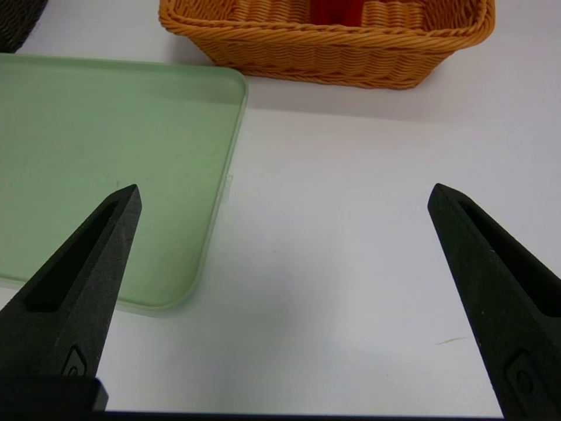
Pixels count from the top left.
Operator: What distance is point (519, 130) from the camera at in centimeters? Answer in JSON.
Robot: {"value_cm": 37.8}
Operator: Quick one: depth of point (238, 258) in centimeters? Answer in JSON.
Robot: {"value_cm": 32.4}
Operator: Between point (442, 350) and point (223, 140), which is further from where the shot was taken? Answer in JSON.
Robot: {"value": "point (223, 140)"}
